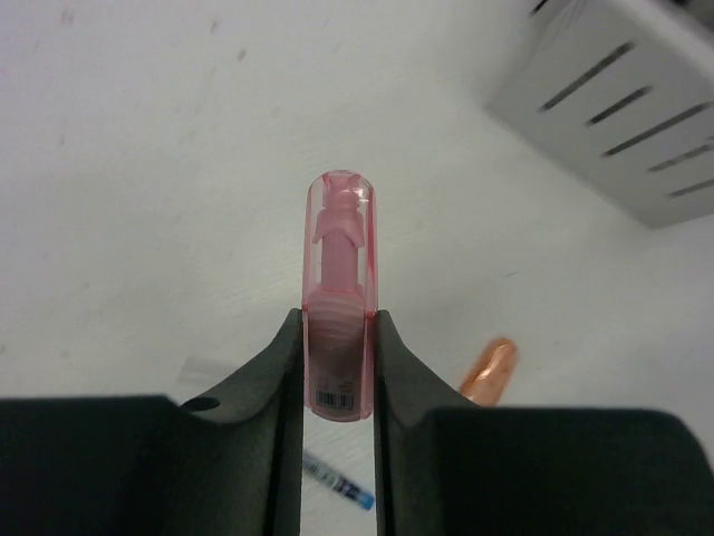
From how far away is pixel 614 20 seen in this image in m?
0.24

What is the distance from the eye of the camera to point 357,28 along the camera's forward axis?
36.8 centimetres

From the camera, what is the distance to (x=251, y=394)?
0.271 feet

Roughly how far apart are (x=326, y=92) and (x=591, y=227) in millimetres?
264

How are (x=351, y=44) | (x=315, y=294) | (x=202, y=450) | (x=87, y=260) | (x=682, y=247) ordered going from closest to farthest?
(x=202, y=450) < (x=315, y=294) < (x=87, y=260) < (x=351, y=44) < (x=682, y=247)

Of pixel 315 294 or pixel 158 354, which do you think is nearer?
pixel 315 294

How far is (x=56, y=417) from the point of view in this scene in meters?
0.03

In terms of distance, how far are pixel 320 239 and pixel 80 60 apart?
27.1cm

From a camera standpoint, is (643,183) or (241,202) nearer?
(241,202)

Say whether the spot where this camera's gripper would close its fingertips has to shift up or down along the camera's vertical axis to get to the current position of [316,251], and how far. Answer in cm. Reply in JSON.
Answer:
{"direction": "up", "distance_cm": 3.1}

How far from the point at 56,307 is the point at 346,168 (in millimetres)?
213

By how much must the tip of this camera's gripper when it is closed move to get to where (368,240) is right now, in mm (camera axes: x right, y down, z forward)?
(10, -34, -8)

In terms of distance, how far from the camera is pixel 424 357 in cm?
31.9

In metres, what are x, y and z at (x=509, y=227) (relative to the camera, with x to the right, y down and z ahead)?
(0.123, -0.037, 0.367)

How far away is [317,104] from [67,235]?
7.76 inches

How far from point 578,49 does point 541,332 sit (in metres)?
0.21

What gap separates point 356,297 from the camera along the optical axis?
0.463 feet

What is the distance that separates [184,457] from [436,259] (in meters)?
0.31

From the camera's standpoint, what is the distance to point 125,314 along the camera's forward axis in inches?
10.51

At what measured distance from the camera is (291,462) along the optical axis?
0.310ft

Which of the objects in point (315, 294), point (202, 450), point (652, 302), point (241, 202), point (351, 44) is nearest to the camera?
point (202, 450)

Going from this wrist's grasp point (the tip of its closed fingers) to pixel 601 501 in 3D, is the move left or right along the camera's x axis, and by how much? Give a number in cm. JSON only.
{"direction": "right", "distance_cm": 2.5}

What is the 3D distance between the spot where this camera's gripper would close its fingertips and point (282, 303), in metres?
0.16

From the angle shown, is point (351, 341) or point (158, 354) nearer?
point (351, 341)

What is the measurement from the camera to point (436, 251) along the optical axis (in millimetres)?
342

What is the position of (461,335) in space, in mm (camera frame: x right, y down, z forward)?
(74, 49, 332)

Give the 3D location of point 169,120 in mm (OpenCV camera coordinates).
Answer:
(-137, -106, 302)
